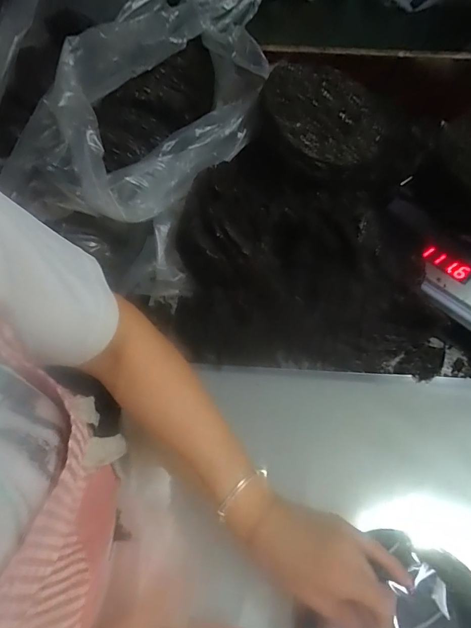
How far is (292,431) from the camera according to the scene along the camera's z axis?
1.679ft

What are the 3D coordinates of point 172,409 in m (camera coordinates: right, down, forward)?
(-0.059, 0.089, 0.368)

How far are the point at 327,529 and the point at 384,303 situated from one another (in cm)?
29.4

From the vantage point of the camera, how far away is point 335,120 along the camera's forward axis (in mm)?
619

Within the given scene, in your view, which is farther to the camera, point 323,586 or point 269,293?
point 269,293

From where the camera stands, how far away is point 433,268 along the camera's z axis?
22.69 inches

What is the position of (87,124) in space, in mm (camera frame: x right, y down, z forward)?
(-209, -269, 557)

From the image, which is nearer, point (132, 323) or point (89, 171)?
point (132, 323)

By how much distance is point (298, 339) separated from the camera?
1.797 feet

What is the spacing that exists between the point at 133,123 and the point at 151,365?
503mm

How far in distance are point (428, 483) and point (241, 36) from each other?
2.938ft

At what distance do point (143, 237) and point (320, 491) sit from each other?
471mm

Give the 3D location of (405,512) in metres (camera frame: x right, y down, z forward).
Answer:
(0.197, 0.230, 0.456)

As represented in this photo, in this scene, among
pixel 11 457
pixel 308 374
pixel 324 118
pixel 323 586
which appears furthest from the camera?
pixel 324 118

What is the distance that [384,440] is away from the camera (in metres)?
0.485

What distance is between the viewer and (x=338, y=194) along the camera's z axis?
24.64 inches

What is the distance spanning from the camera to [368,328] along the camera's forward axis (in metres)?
0.531

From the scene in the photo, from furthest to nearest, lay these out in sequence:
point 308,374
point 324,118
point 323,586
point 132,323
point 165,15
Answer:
point 165,15, point 324,118, point 308,374, point 132,323, point 323,586

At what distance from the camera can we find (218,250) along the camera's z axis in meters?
0.546

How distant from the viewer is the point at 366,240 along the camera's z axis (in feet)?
1.916

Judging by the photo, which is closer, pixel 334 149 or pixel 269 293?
pixel 269 293

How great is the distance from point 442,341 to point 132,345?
0.453 m

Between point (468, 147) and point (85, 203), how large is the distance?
1.716 ft
